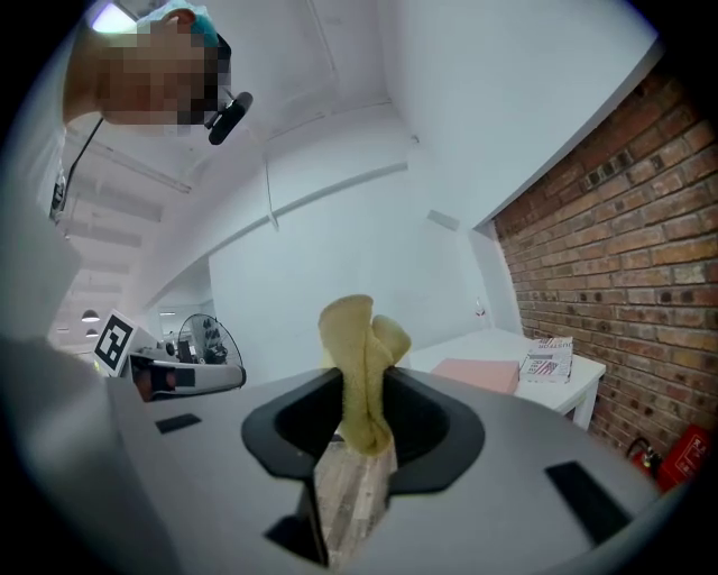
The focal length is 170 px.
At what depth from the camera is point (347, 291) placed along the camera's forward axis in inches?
49.70

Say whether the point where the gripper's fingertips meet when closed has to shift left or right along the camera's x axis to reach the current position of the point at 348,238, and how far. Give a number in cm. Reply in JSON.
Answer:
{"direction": "left", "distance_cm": 10.4}

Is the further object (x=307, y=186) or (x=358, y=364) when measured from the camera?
(x=307, y=186)

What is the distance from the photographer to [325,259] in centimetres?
130.4

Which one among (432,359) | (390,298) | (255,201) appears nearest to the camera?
(432,359)

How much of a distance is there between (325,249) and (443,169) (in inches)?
42.40

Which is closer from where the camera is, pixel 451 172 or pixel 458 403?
pixel 458 403

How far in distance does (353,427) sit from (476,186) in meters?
1.13

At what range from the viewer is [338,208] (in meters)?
1.31

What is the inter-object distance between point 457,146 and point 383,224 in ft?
2.36

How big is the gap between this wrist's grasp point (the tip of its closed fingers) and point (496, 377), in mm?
585

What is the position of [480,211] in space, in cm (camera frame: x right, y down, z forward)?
(68.3, -43.1, 82.3)

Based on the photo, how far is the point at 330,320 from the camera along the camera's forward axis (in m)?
0.11

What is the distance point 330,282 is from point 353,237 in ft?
1.28

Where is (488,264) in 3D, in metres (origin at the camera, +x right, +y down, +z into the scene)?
(0.817, -0.141, 0.954)

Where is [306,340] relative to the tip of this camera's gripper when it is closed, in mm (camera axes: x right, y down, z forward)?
(-446, 390, 1196)

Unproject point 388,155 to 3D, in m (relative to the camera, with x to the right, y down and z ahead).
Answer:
(0.219, -1.102, 1.220)

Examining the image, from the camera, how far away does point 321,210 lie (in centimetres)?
132.9

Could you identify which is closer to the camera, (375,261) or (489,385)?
(489,385)

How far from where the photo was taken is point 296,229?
1.36 meters

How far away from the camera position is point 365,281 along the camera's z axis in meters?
1.24

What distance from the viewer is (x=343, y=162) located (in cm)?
128.0

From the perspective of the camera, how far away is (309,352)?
4.251 feet

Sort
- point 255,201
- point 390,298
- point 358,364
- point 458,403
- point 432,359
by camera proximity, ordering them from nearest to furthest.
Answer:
point 458,403
point 358,364
point 432,359
point 390,298
point 255,201

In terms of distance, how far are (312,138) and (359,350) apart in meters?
2.05

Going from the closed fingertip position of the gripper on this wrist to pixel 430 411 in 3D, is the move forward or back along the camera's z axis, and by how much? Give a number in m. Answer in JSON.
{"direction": "back", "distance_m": 0.045}

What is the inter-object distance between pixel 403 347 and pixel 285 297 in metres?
1.42
